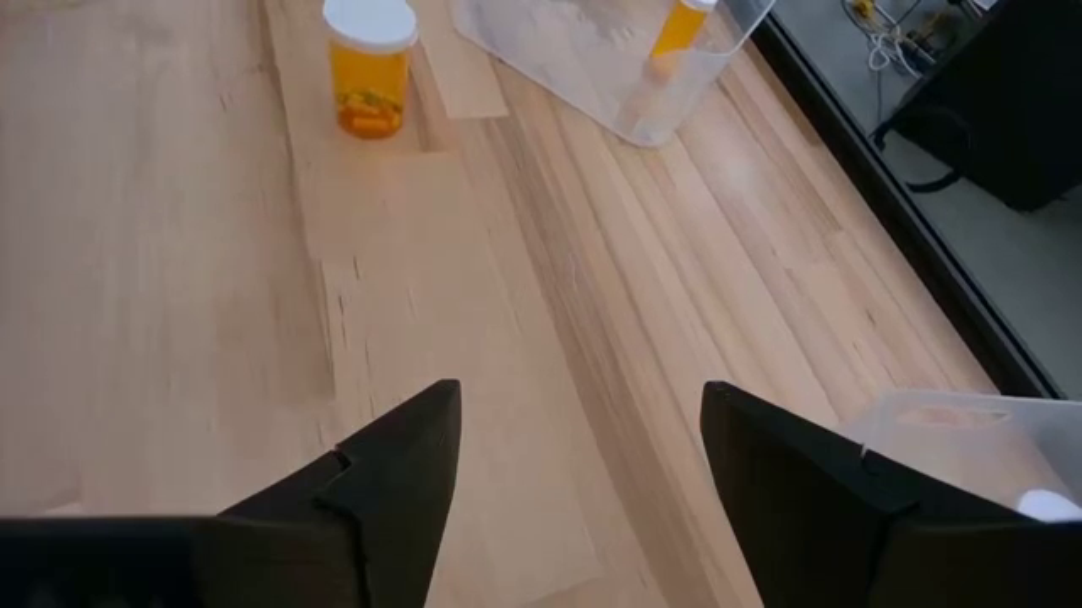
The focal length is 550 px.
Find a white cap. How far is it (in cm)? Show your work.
Pixel: (369, 27)
Edge pixels: (330, 27), (416, 27)
Apparent span = 416 - 330 = 86 px
Physical span: about 4.1 cm
Distance = focal length * physical span / apparent span = 550 * 4.1 / 86 = 26.2 cm
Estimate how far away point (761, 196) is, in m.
0.38
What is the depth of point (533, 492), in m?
0.24
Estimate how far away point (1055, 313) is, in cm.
168.9
